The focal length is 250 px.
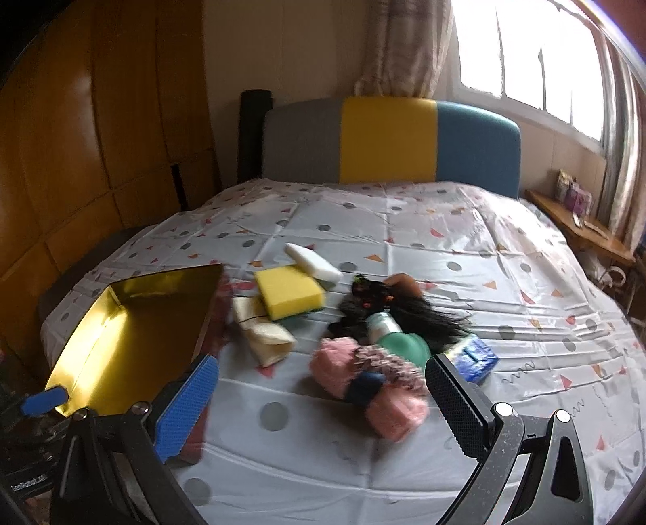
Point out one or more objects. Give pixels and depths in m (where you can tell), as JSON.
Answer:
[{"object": "green bottle", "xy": [398, 335], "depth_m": 0.263}, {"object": "gold tray", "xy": [97, 323]}, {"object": "blue packet", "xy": [472, 360], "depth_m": 0.235}, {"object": "white bar", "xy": [313, 263], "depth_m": 0.357}, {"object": "black wig", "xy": [404, 307], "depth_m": 0.298}, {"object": "cream cloth", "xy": [265, 333], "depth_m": 0.274}]

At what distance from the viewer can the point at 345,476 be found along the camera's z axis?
0.17 meters

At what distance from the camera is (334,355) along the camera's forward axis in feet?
0.78

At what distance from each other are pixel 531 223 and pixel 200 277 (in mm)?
801

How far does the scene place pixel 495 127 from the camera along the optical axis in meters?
0.65

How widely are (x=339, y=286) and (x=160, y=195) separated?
3.790ft

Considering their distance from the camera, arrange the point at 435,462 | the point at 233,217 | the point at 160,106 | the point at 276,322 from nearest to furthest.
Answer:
the point at 435,462 < the point at 276,322 < the point at 233,217 < the point at 160,106

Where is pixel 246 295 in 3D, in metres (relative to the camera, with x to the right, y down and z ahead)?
(-0.117, 0.021, 0.377)

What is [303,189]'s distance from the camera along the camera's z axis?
78.1 cm

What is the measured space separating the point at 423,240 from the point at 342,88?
0.97 meters

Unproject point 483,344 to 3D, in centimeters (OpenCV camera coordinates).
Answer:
(19.9, 7.7, 25.1)

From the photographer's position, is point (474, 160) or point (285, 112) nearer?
point (474, 160)

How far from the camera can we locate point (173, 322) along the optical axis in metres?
0.33

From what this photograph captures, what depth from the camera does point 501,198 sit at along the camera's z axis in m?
0.62

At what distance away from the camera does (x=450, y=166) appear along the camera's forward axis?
2.563 feet

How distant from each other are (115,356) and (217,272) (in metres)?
0.23

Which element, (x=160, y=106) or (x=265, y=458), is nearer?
(x=265, y=458)

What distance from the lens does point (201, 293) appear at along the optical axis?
0.38m
